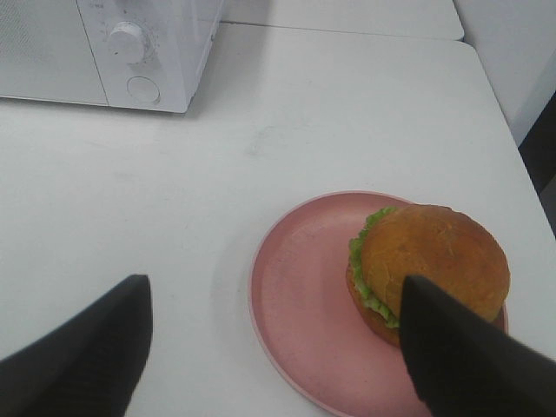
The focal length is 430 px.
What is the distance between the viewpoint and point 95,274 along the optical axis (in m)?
0.391

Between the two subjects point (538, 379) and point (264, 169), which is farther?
point (264, 169)

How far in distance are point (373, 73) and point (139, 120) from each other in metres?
0.326

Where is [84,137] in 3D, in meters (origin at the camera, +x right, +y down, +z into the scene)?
(-0.223, -0.062, 0.504)

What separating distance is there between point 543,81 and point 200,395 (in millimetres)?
507

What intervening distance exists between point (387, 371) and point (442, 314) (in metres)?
0.272

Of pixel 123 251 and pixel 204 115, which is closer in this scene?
pixel 123 251

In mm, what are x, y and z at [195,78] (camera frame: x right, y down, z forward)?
(-102, -140, 539)

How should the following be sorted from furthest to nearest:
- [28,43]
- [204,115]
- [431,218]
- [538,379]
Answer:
[204,115] → [28,43] → [431,218] → [538,379]

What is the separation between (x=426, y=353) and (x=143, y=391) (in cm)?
28.5

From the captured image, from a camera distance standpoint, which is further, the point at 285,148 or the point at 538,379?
the point at 285,148

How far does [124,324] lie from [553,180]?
0.656 metres

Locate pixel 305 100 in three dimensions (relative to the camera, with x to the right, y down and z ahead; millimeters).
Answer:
(35, -120, 569)

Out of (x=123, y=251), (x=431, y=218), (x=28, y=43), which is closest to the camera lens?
(x=431, y=218)

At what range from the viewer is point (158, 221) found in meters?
0.431

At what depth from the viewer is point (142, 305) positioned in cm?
10.9

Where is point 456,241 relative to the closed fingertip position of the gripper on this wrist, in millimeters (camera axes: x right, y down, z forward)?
(117, 2, 166)

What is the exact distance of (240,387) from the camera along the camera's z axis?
33.3 cm

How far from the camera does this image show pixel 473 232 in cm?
29.3

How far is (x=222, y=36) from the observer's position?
2.158 feet

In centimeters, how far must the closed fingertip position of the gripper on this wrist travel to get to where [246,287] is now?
27.5

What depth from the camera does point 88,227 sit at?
0.423 m

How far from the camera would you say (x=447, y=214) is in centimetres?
30.5

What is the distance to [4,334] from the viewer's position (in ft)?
1.161

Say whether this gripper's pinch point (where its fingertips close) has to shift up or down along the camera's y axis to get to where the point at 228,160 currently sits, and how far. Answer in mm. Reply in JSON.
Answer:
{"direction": "up", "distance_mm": 67}

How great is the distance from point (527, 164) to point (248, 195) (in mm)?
402

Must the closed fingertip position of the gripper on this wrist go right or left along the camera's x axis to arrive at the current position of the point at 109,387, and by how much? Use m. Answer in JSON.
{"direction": "left", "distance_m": 0.035}
